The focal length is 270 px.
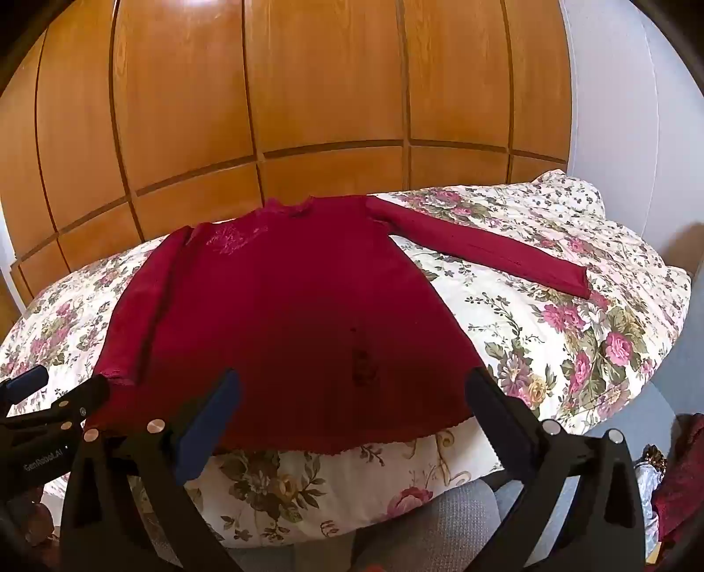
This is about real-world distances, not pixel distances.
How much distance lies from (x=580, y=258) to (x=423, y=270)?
0.334 m

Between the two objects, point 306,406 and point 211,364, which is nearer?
point 306,406

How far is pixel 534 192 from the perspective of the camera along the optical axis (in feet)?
2.184

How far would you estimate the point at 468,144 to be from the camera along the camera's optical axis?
655mm

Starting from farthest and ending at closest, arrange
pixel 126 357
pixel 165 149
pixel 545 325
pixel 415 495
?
pixel 165 149
pixel 545 325
pixel 126 357
pixel 415 495

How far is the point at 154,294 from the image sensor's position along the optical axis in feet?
0.991

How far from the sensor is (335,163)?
629 millimetres

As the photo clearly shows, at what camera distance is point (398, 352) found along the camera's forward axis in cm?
23.2

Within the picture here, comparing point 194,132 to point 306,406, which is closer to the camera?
point 306,406

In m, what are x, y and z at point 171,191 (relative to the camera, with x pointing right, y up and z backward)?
(-0.472, 0.271, -0.555)

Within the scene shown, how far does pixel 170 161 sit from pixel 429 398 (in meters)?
0.738

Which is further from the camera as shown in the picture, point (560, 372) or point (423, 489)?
point (560, 372)

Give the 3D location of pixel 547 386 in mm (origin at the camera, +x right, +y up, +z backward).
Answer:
(198, -93, -208)

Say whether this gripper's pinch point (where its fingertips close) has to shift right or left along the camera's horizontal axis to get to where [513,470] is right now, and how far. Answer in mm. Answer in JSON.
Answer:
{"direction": "right", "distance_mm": 51}

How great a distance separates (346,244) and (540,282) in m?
0.288

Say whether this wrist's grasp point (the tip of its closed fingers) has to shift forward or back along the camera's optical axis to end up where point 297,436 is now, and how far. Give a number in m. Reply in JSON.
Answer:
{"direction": "forward", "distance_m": 0.046}

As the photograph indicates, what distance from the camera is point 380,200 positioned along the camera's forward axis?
1.706 feet

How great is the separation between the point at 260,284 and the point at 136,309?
194 millimetres

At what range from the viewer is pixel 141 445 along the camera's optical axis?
0.169 feet

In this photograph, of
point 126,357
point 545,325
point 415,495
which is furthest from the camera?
point 545,325

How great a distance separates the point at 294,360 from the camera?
0.228m

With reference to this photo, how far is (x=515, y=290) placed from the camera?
11.85 inches

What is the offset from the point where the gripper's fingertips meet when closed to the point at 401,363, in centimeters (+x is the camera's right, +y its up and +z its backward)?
(4.2, -2.2, -9.4)

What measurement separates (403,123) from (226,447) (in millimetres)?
746

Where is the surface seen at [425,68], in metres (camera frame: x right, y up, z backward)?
(0.194, 0.594, -0.504)

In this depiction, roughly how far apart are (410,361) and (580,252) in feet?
1.496

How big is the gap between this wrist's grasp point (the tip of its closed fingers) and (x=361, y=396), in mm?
84
